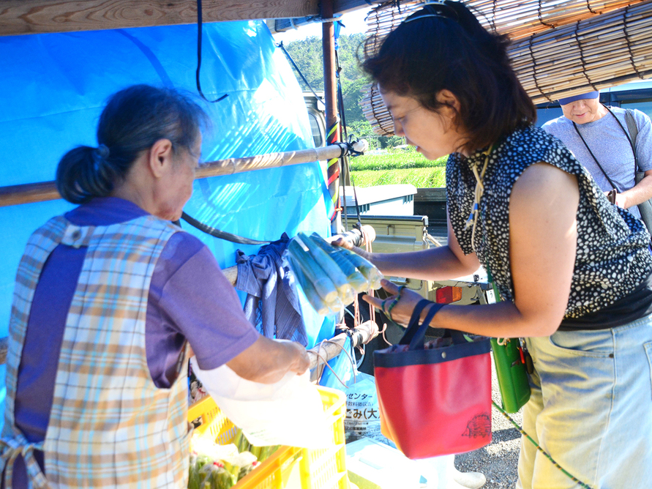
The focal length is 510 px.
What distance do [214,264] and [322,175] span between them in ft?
6.59

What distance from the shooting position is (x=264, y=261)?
225 centimetres

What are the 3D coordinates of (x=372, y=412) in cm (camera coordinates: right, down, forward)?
(28, 102, 307)

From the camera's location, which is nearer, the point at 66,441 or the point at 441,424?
the point at 66,441

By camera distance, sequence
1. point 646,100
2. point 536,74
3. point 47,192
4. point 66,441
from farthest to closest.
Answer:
point 646,100 > point 536,74 > point 47,192 > point 66,441

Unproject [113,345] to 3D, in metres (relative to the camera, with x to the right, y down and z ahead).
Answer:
(-0.41, 0.20, 0.98)

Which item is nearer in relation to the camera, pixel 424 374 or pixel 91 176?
pixel 91 176

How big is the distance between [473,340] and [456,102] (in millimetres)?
683

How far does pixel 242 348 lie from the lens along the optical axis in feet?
3.42

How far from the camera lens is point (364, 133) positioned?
35.1m

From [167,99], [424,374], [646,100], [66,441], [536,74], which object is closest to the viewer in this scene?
[66,441]

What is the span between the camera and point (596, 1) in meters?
2.08

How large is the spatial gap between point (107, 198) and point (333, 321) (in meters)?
2.15

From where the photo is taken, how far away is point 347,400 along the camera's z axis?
3.12m

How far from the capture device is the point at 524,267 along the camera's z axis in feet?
4.19

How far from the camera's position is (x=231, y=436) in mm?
2034

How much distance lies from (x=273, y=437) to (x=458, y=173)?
964 millimetres

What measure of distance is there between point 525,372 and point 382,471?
3.63ft

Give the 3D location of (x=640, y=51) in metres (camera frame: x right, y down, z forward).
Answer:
(1.24, -0.76, 2.00)

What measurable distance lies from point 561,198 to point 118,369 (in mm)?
1074

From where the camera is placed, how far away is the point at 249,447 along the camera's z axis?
6.58 feet

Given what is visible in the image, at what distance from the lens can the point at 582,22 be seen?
7.08 ft

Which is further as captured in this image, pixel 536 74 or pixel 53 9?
pixel 536 74
